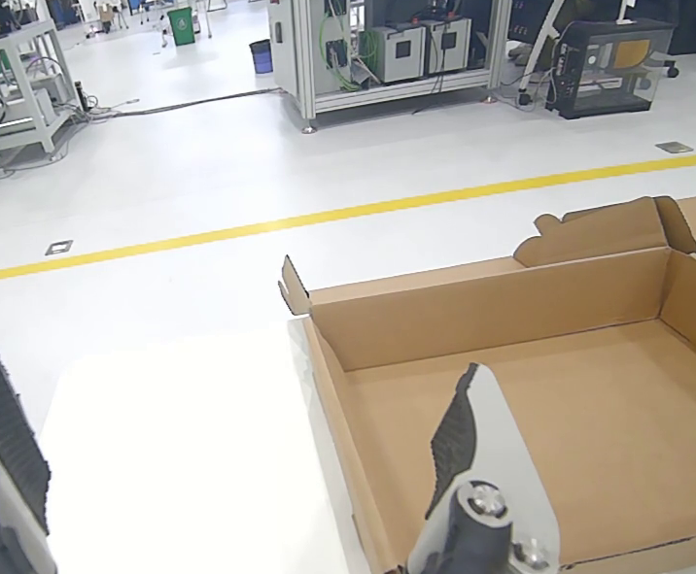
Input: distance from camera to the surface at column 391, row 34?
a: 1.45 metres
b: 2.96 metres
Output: b
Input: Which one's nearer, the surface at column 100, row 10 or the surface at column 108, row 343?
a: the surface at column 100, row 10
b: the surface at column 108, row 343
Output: b
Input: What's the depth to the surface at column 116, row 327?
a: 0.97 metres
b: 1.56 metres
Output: b
